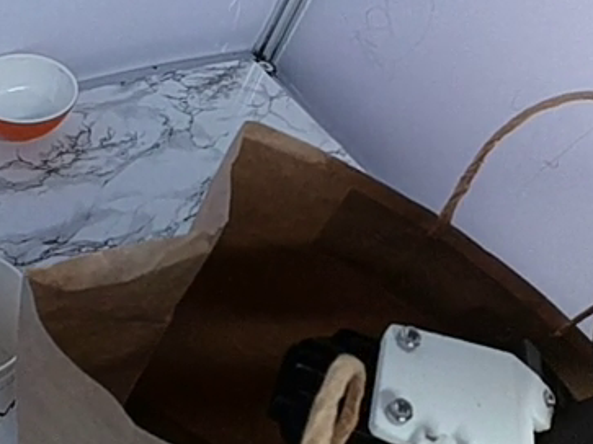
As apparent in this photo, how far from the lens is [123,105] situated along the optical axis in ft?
2.119

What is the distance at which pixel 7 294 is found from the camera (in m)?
0.323

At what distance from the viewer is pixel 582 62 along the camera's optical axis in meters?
0.580

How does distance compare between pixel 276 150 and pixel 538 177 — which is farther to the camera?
pixel 538 177

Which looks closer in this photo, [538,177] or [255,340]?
[255,340]

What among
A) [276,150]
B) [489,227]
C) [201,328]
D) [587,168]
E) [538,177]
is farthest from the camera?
[489,227]

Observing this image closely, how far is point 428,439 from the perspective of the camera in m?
0.130

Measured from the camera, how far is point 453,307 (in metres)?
0.224

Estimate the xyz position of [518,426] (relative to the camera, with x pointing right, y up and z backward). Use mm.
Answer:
(65, -59, -145)

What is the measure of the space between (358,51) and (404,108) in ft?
0.367

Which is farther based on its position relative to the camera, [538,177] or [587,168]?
[538,177]

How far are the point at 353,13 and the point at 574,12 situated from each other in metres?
0.325

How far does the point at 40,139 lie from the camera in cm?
55.8

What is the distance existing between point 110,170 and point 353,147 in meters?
0.408

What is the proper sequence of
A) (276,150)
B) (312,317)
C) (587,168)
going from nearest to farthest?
1. (276,150)
2. (312,317)
3. (587,168)

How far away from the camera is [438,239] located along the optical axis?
0.211m

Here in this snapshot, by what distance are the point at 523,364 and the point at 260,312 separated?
136mm

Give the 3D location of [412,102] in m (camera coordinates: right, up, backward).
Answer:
(0.163, 0.170, -0.758)

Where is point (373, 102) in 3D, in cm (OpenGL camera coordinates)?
(11.4, 17.9, -80.4)

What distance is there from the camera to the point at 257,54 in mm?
885

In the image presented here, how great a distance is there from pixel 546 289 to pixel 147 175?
21.07 inches

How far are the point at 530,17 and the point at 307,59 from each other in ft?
1.206

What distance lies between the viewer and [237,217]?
227 millimetres
